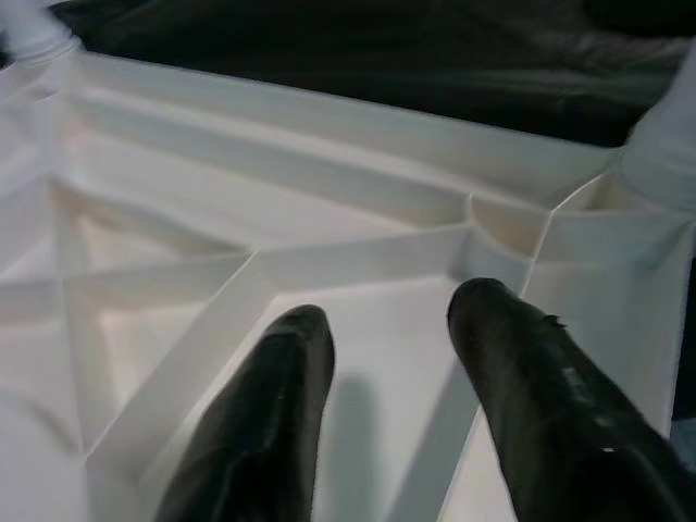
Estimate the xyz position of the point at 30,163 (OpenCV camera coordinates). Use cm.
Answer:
(-20.0, -5.9, 27.3)

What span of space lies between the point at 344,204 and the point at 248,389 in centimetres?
16.0

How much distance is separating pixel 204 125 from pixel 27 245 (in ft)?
0.374

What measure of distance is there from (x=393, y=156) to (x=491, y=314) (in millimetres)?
155

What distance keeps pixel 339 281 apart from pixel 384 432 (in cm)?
7.1

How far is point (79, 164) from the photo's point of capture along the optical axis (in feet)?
0.895

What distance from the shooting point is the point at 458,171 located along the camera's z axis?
0.212m

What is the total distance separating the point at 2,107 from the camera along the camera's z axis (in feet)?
0.995

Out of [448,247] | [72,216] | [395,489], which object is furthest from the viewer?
[72,216]

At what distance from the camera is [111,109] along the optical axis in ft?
0.943

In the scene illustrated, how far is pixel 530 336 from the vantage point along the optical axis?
72mm

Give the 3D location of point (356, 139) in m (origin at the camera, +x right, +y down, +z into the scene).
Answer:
(0.002, -0.062, 0.232)

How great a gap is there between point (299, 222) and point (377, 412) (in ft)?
0.345

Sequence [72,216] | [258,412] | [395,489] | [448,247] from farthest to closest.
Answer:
[72,216]
[448,247]
[395,489]
[258,412]

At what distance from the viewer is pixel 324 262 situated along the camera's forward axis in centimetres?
19.7

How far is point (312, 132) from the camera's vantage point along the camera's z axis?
9.56 inches

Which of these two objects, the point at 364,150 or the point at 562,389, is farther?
the point at 364,150

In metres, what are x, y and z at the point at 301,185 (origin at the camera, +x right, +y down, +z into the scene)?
(-0.026, -0.038, 0.232)

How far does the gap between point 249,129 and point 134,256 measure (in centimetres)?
9.5

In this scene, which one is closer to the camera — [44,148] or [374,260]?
[374,260]

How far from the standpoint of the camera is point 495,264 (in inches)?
6.95

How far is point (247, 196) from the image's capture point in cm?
23.6

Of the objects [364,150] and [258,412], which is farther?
[364,150]
